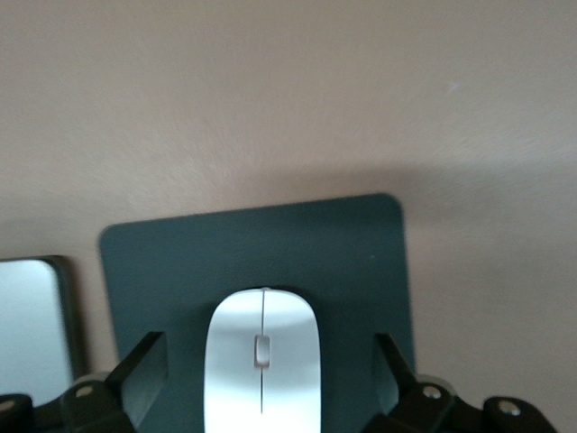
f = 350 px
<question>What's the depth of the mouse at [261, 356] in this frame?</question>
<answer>6.5 in</answer>
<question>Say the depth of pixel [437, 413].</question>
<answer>3.7 in</answer>
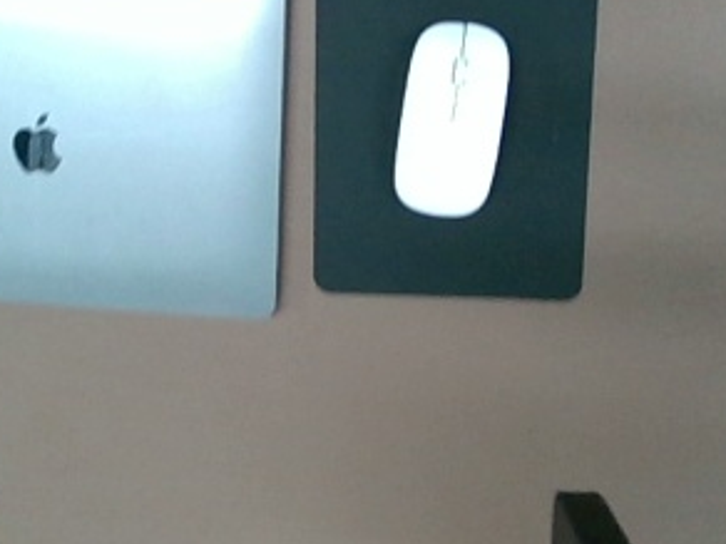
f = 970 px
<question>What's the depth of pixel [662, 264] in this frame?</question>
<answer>23.2 in</answer>
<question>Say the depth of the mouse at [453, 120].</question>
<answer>21.8 in</answer>
